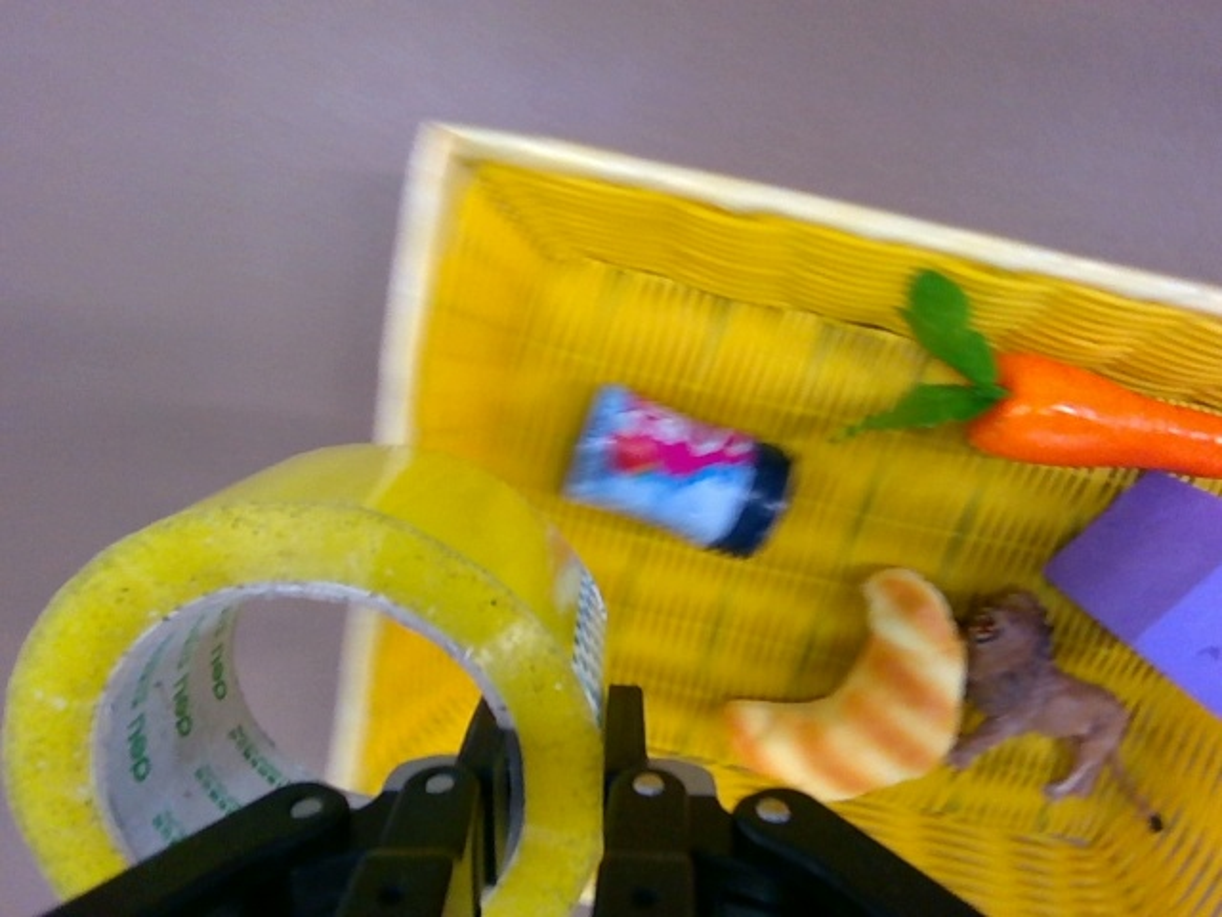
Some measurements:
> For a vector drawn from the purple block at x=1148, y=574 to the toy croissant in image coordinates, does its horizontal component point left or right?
left
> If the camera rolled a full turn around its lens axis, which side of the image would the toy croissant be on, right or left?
right
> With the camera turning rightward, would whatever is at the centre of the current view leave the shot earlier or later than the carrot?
earlier
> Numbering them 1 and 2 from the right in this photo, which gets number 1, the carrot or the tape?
the carrot
